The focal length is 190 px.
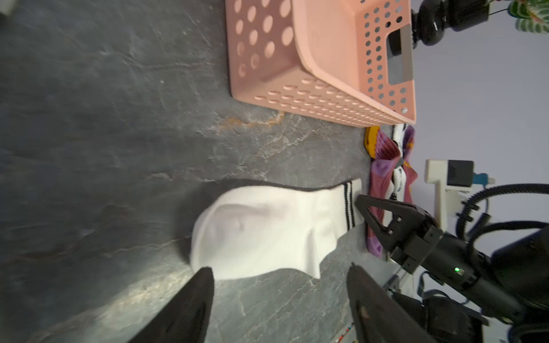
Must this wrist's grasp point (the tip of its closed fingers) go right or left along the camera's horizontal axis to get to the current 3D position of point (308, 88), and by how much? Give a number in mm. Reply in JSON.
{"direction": "right", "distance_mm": 22}

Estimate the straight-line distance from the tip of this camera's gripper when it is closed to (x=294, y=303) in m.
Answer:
0.148

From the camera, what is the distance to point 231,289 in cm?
15.8

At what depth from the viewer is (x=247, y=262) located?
0.165 meters

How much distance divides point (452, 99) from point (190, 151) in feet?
2.560

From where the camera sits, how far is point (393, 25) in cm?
30.7

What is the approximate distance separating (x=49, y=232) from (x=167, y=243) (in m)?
0.053

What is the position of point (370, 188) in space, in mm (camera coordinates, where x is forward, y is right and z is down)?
(385, 186, 36)

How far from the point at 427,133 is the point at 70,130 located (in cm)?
80.8

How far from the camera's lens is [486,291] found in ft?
0.679

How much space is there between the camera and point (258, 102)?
0.166 metres

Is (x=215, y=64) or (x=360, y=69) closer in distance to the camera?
(x=215, y=64)

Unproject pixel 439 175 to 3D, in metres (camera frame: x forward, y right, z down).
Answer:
(0.250, 0.211, 0.008)

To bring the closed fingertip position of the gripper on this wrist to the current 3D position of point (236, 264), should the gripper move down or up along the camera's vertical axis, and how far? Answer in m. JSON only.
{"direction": "down", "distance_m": 0.023}

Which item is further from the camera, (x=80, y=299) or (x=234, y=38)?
(x=234, y=38)

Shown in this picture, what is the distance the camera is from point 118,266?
0.107m

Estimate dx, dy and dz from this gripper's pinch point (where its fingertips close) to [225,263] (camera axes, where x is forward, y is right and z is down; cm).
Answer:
(5.6, -4.1, 1.9)

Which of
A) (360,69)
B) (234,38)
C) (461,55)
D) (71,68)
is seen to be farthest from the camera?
(461,55)

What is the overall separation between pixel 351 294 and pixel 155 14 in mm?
187

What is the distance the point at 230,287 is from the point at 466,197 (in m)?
0.298

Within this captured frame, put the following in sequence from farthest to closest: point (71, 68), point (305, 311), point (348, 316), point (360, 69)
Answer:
point (360, 69)
point (348, 316)
point (305, 311)
point (71, 68)

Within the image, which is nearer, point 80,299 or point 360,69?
point 80,299

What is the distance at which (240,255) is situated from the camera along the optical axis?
0.160m

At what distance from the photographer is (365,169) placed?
36.9 centimetres

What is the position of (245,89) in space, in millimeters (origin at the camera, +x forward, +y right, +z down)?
(144, -23, -56)

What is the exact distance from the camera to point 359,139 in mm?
356
